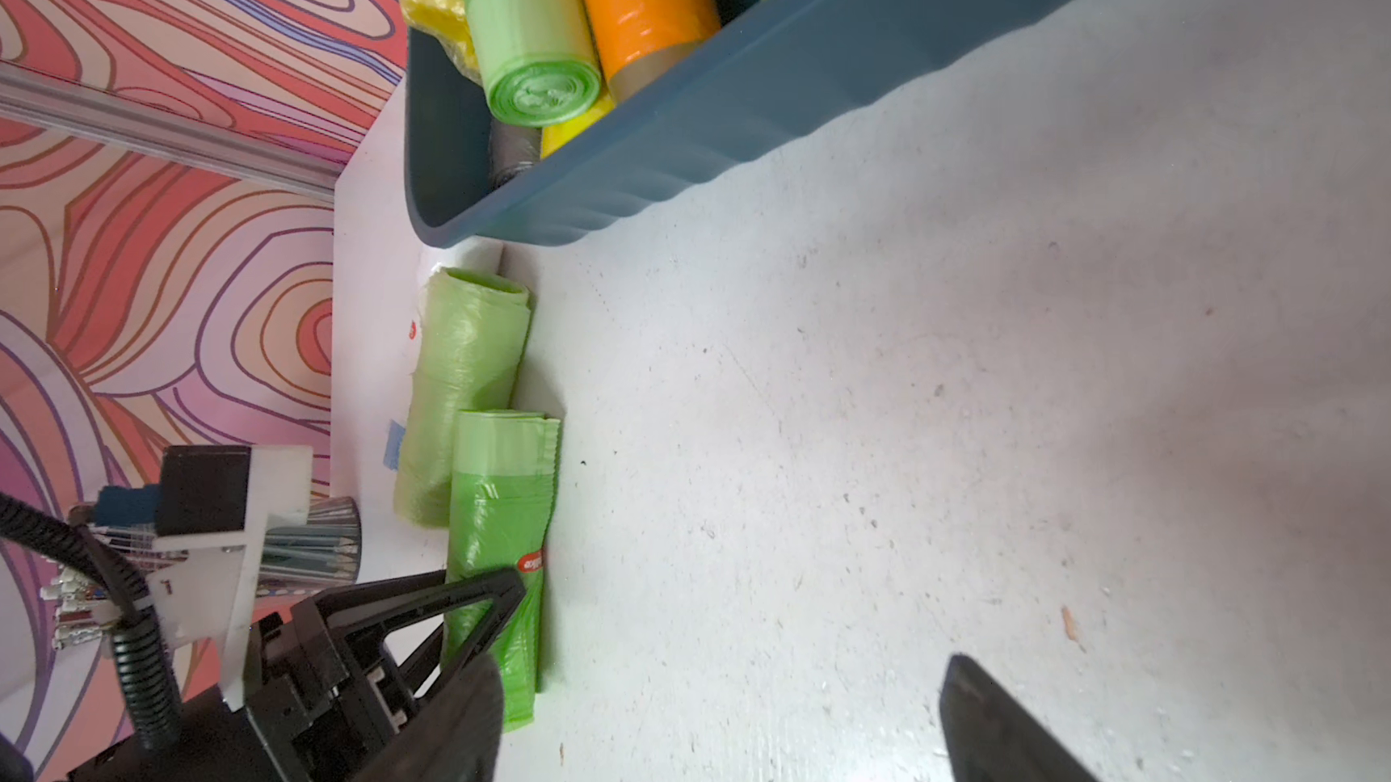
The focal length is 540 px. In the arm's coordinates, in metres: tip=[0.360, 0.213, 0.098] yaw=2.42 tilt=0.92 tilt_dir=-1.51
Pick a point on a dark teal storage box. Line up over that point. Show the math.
Dark teal storage box: at (809, 77)
Going straight down, the gripper lands at: (922, 597)
Error right in the picture ~ -0.004 m
Error up in the picture ~ 0.128 m
Picture right, in the arm's axes = (cos(yaw), sin(yaw)) = (cos(2.42), sin(2.42)) = (-0.751, 0.661)
Picture up, in the arm's axes = (-sin(yaw), cos(yaw)) = (-0.661, -0.751)
Move = error right * picture right + error up * picture up = -0.004 * (-0.751, 0.661) + 0.128 * (-0.661, -0.751) = (-0.082, -0.099) m
New position = tip + move = (0.360, 0.213) + (-0.082, -0.099) = (0.278, 0.114) m
Length of the move = sqrt((-0.082)**2 + (-0.099)**2) = 0.129 m
Lined up to begin with (within 0.02 m)? 0.129 >= 0.02, so no
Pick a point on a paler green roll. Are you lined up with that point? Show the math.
Paler green roll: at (466, 388)
Going straight down, the gripper lands at: (922, 597)
Error right in the picture ~ -0.226 m
Error up in the picture ~ 0.069 m
Picture right, in the arm's axes = (cos(yaw), sin(yaw)) = (cos(2.42), sin(2.42)) = (-0.751, 0.661)
Picture up, in the arm's axes = (-sin(yaw), cos(yaw)) = (-0.661, -0.751)
Move = error right * picture right + error up * picture up = -0.226 * (-0.751, 0.661) + 0.069 * (-0.661, -0.751) = (0.124, -0.201) m
New position = tip + move = (0.360, 0.213) + (0.124, -0.201) = (0.484, 0.012) m
Length of the move = sqrt(0.124**2 + (-0.201)**2) = 0.236 m
Lined up (within 0.02 m)? 0.236 >= 0.02, so no
